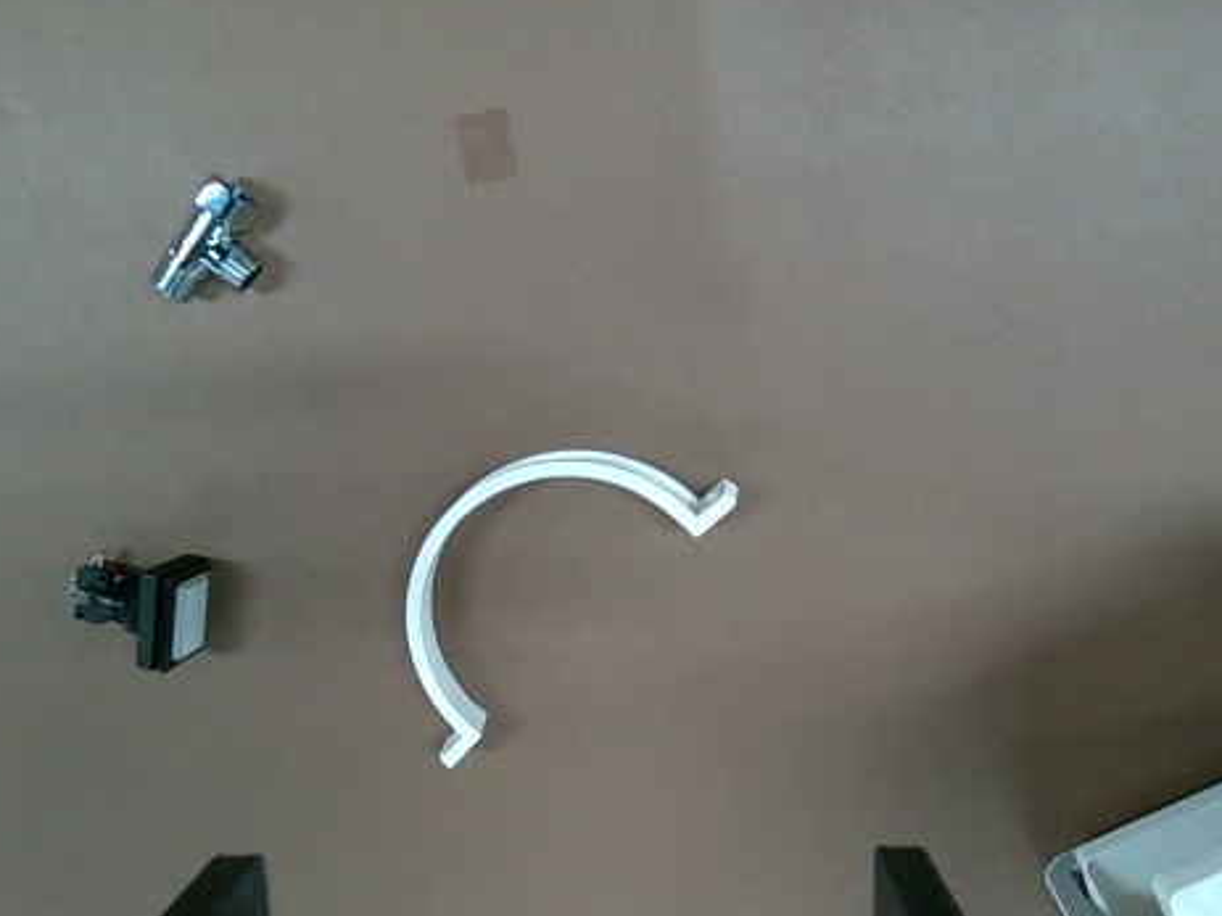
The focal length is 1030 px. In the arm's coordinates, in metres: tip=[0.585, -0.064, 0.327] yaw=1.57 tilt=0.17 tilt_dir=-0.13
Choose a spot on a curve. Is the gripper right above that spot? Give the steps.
Curve: at (471, 502)
Going straight down, the gripper lands at: (635, 434)
Error right in the picture: about -0.078 m
Error up in the picture: about -0.029 m
Picture right, in the arm's axes = (cos(yaw), sin(yaw)) = (cos(1.57), sin(1.57)) = (0.001, 1.000)
Picture up, in the arm's axes = (-sin(yaw), cos(yaw)) = (-1.000, 0.001)
Move = error right * picture right + error up * picture up = -0.078 * (0.001, 1.000) + (-0.029) * (-1.000, 0.001) = (0.029, -0.078) m
New position = tip + move = (0.585, -0.064) + (0.029, -0.078) = (0.614, -0.142) m
Length of the move = sqrt(0.029^2 + (-0.078)^2) = 0.083 m
Lined up (within 0.02 m)? 0.083 >= 0.02, so no
